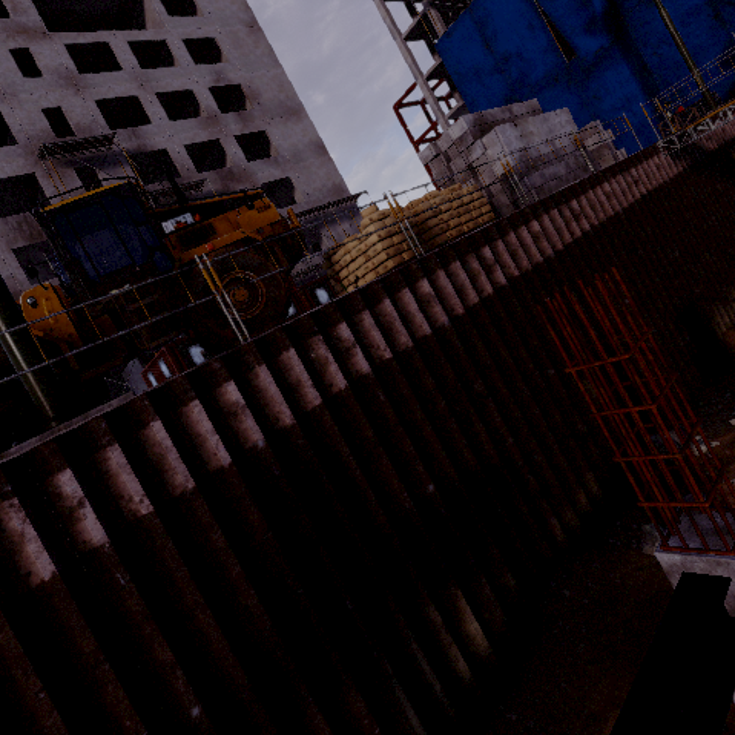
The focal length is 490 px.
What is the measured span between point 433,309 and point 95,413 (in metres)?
5.44

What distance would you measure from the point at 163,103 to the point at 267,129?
756cm

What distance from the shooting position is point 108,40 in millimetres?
30724

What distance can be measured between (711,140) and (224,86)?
31.7 m

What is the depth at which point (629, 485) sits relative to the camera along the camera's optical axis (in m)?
9.82

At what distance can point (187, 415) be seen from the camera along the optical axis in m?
6.12

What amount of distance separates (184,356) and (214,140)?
19.9m

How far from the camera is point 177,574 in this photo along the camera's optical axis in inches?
224

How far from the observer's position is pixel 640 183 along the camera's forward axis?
46.9 ft

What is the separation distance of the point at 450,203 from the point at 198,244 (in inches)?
220

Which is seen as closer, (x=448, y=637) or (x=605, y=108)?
(x=448, y=637)

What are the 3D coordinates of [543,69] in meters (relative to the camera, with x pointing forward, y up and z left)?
(32.35, 20.80, -12.29)

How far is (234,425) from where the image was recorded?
254 inches

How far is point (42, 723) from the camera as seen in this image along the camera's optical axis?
4884mm

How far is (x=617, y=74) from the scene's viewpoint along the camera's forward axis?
1163 inches

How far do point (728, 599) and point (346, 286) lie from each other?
29.4 feet

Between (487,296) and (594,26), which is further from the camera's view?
(594,26)

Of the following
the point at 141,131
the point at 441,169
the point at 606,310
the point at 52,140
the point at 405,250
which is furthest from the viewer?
the point at 141,131

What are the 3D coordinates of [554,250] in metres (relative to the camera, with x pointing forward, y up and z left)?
(11.26, 2.77, -4.37)

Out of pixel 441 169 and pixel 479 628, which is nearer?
pixel 479 628

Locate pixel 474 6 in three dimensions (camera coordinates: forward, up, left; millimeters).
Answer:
(33478, 26387, -7839)

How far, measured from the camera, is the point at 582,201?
1230cm

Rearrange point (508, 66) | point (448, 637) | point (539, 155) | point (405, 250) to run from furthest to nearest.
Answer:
point (508, 66) → point (539, 155) → point (405, 250) → point (448, 637)
